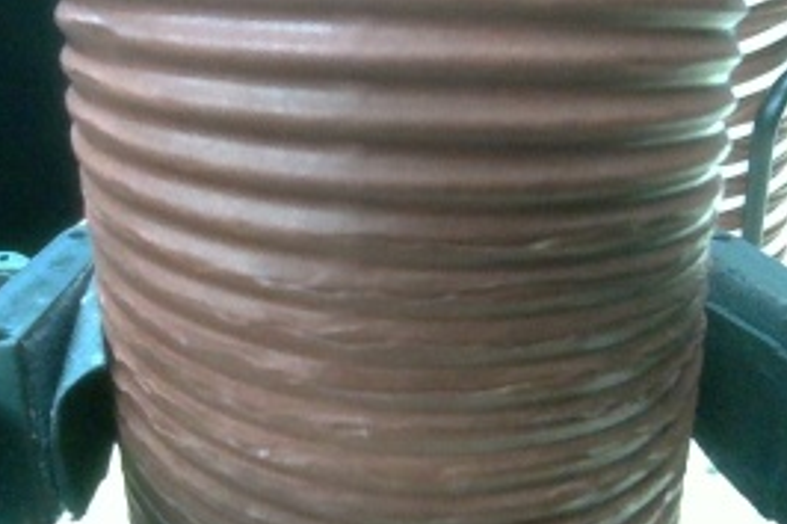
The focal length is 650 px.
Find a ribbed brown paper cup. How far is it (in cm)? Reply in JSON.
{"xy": [397, 217], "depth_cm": 5.1}
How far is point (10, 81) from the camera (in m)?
1.30
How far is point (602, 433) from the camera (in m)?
0.06
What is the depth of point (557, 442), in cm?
5.9
